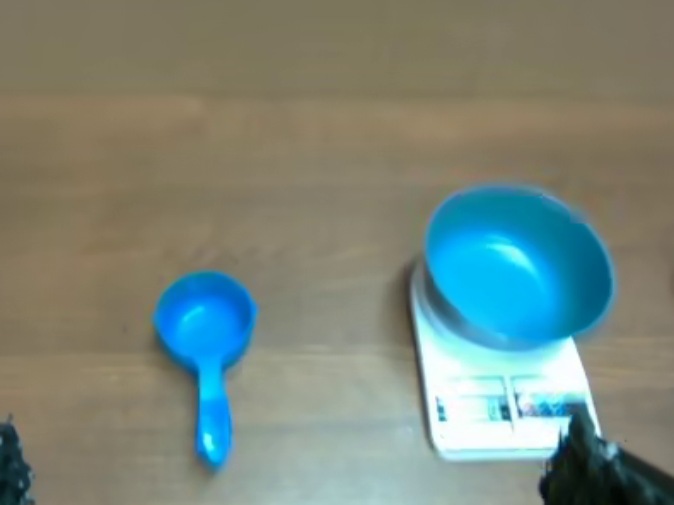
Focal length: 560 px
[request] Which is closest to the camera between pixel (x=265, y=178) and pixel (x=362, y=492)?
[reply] The nearer one is pixel (x=362, y=492).
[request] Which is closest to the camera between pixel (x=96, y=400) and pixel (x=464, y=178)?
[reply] The nearer one is pixel (x=96, y=400).
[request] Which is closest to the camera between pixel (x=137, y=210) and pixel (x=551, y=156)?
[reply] The nearer one is pixel (x=137, y=210).
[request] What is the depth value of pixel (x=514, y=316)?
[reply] I'd say 21.5 inches.
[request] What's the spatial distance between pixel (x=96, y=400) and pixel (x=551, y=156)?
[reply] It's about 24.1 inches.
